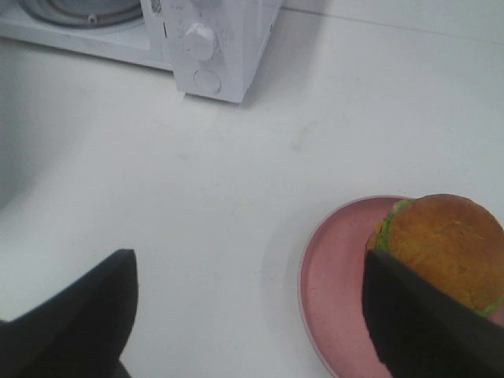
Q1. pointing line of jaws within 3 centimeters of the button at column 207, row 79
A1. nope

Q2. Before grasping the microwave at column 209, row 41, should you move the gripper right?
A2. nope

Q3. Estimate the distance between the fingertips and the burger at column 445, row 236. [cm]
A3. 24.5 centimeters

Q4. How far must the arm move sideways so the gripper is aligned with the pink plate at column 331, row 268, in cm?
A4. right: 8.5 centimeters

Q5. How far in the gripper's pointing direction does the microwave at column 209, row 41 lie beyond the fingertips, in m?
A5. 0.354 meters

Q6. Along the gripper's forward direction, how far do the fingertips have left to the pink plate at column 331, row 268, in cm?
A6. 23.5 centimeters

